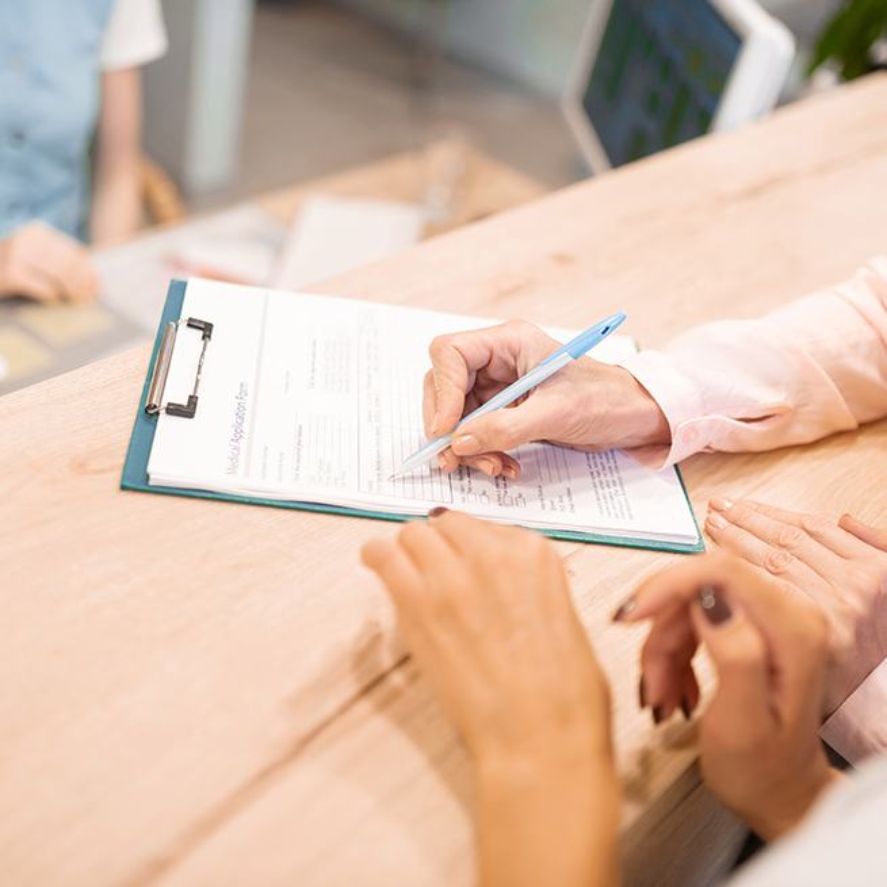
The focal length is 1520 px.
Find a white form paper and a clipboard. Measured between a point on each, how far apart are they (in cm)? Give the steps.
White form paper: pixel (367, 421), depth ≈ 77.0 cm
Clipboard: pixel (190, 410), depth ≈ 74.4 cm
Offset in the image plane ≈ 8.6 cm
Depth offset = 77.0 - 74.4 = 2.6 cm
Total distance = √(offset in the image plane² + depth offset²) = √(8.6² + 2.6²) = 9.0 cm
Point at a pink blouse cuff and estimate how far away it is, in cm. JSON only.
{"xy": [672, 405], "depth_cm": 79.7}
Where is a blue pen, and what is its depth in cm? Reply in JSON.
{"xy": [522, 385], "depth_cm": 75.1}
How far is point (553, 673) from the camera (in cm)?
62.3
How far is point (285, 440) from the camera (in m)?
0.74
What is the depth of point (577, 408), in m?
0.77
